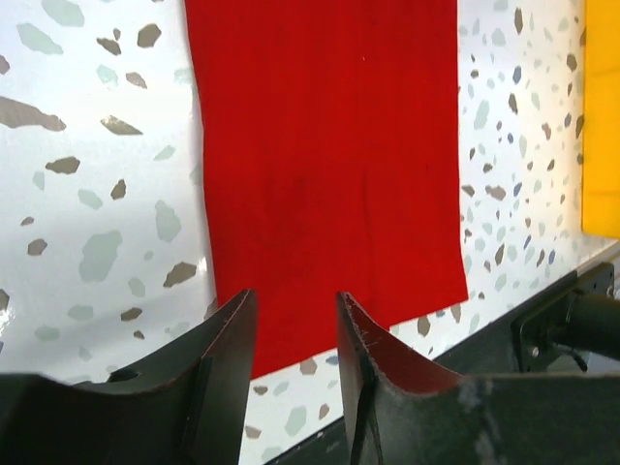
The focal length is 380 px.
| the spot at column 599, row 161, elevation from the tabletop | 19 millimeters |
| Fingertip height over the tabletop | 85 millimeters |
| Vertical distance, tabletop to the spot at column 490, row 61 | 0 millimeters |
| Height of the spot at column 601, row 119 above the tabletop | 19 millimeters |
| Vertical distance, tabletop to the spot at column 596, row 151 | 15 millimeters |
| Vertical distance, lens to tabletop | 212 millimeters |
